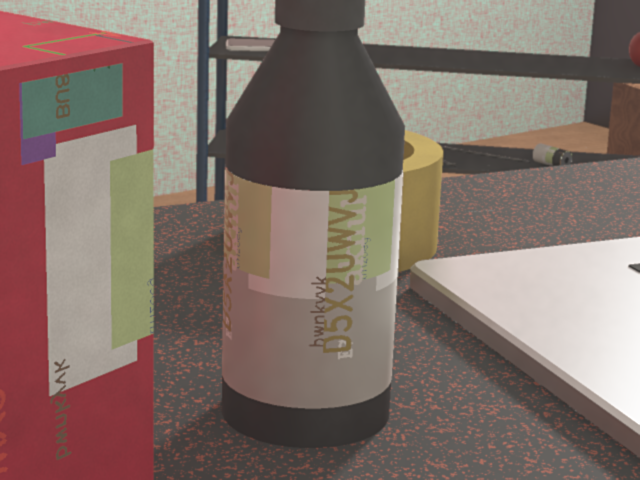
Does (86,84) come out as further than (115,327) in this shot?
No

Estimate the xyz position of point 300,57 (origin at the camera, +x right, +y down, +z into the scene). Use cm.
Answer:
(-0.6, -5.9, 48.6)

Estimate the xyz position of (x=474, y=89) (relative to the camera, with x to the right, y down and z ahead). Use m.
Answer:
(0.430, -0.419, 4.162)

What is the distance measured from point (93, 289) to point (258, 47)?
2.20 metres

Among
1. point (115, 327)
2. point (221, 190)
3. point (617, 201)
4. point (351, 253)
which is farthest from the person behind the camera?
point (221, 190)

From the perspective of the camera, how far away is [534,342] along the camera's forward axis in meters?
0.58

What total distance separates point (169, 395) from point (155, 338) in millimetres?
56

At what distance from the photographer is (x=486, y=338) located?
1.981 feet

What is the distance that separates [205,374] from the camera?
57.0cm

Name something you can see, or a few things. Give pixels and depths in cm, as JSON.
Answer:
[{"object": "bottle", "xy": [311, 236], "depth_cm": 48.9}]

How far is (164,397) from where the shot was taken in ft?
1.80

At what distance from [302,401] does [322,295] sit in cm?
3.9

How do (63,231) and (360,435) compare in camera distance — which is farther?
(360,435)

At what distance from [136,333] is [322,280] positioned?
80 millimetres

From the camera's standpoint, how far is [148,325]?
17.34 inches

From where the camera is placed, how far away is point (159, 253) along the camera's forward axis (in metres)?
0.70

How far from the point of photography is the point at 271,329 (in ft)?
1.65

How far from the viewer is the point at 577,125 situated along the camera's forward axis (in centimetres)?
443.4
